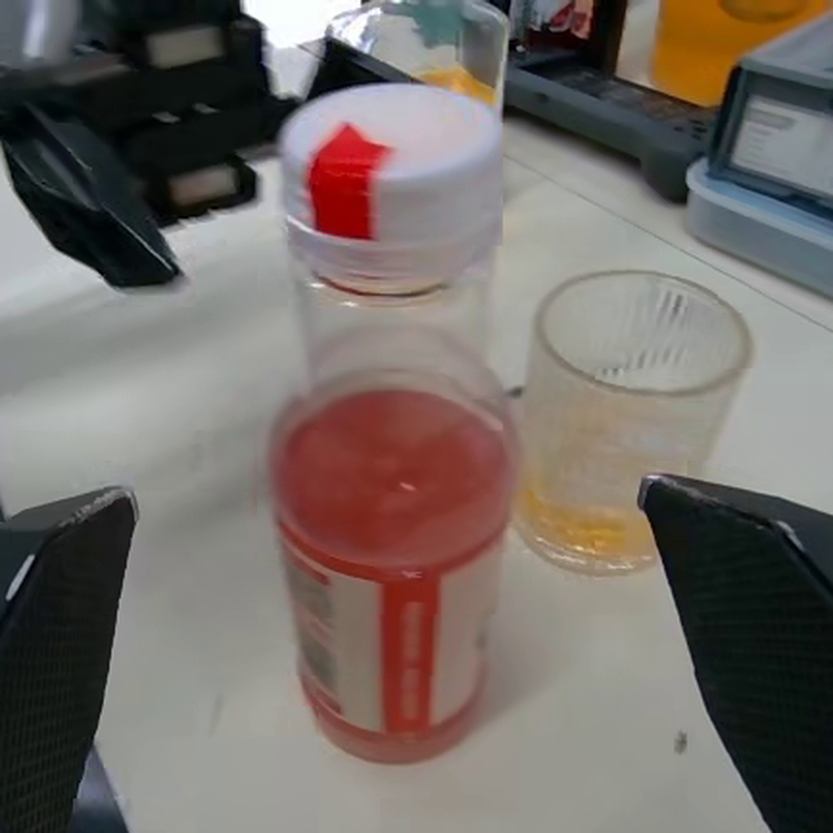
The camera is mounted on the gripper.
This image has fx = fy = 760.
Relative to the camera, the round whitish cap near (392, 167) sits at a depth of 11cm.
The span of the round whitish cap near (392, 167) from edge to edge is 4cm.
